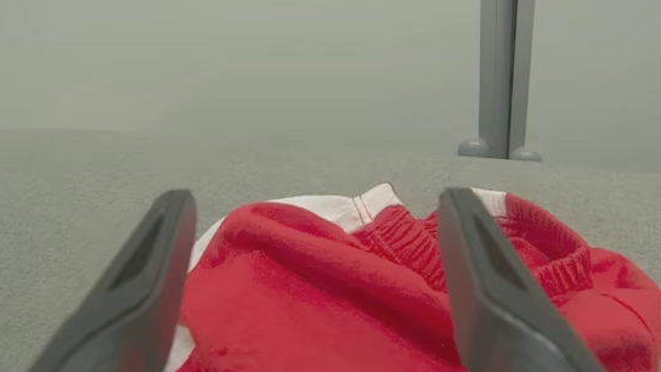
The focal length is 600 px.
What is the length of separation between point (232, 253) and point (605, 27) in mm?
591

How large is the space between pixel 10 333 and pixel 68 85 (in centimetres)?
80.2

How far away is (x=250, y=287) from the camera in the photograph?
199mm

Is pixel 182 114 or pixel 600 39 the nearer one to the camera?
pixel 600 39

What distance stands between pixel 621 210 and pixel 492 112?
0.420 m

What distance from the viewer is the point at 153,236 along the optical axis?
3.73 inches

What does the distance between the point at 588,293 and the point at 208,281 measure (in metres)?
0.144

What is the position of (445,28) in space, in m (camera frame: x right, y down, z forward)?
(0.141, -0.195, 0.738)

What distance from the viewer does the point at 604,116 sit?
0.702m

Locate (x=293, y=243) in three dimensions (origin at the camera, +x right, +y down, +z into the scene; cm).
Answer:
(-1.3, 1.9, 20.3)

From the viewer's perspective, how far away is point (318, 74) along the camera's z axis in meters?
0.827

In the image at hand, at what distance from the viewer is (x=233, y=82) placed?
0.883m

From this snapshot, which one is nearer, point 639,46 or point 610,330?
point 610,330

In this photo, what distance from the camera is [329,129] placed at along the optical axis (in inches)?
33.95

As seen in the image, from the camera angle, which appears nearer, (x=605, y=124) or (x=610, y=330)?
(x=610, y=330)

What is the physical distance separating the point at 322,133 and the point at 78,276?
56.3 centimetres

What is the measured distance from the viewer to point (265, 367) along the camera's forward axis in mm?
180

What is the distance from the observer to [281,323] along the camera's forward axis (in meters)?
0.191

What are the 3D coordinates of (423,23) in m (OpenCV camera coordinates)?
(0.115, -0.203, 0.743)

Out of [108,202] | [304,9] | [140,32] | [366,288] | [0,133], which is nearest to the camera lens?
[366,288]

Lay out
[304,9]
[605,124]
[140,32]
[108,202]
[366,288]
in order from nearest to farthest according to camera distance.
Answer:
[366,288], [108,202], [605,124], [304,9], [140,32]

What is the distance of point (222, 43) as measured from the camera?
858 mm

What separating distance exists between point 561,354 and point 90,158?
0.497 meters
